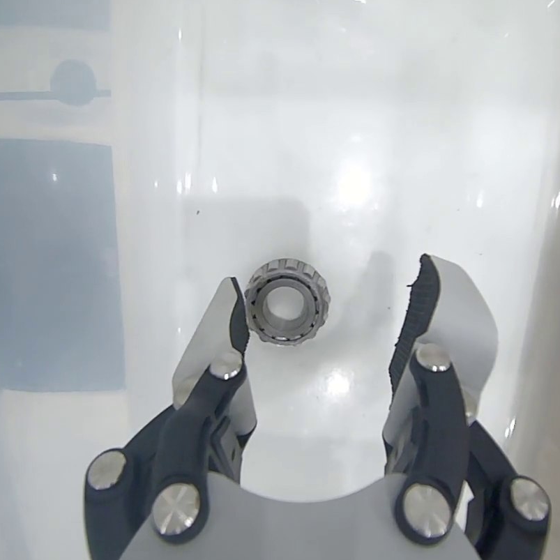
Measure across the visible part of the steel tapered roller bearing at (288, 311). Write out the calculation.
True span ≈ 3.8 cm
Opposite edges: (282, 259), (293, 345)
Span in the image = √((293 - 282)² + (345 - 259)²) = 87 px
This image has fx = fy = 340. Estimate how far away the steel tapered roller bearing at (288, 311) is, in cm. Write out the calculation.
Distance = focal length × true span / span in the image = 340 × 3.8 / 87 = 14.9 cm
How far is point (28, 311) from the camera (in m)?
0.160
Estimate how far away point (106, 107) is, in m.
0.140
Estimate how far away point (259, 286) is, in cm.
13.9
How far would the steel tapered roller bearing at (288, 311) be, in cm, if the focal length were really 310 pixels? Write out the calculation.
Distance = focal length × true span / span in the image = 310 × 3.8 / 87 = 13.5 cm
